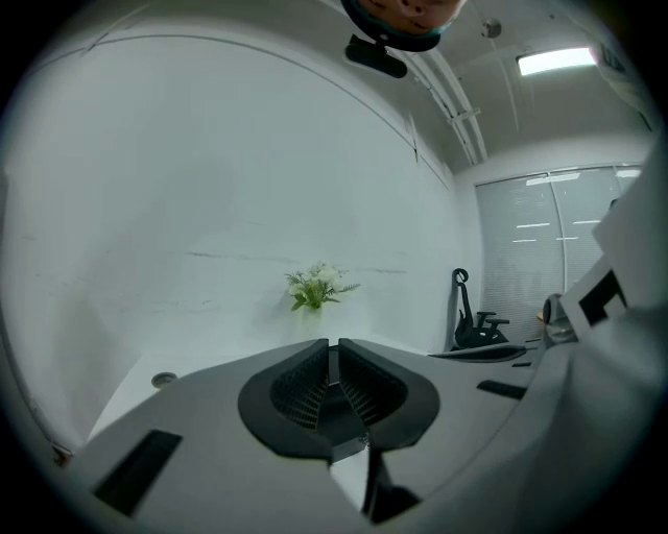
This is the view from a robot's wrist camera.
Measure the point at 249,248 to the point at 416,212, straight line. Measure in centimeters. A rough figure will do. 107
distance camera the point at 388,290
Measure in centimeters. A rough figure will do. 80
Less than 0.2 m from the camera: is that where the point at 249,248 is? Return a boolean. false
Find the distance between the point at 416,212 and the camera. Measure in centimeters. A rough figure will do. 101
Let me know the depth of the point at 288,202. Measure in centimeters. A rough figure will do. 49
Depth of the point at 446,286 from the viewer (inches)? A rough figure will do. 55
